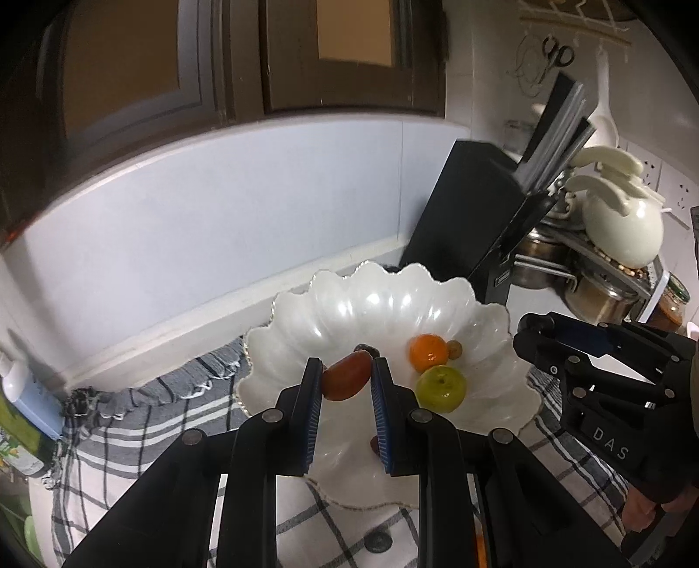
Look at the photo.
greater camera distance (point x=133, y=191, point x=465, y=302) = point x=465, y=302
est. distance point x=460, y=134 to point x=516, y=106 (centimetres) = 17.0
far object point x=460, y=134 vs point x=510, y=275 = point x=460, y=134
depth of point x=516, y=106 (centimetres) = 36.1
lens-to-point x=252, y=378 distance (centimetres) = 22.4
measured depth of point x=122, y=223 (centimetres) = 19.6
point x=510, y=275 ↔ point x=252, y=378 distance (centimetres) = 35.3
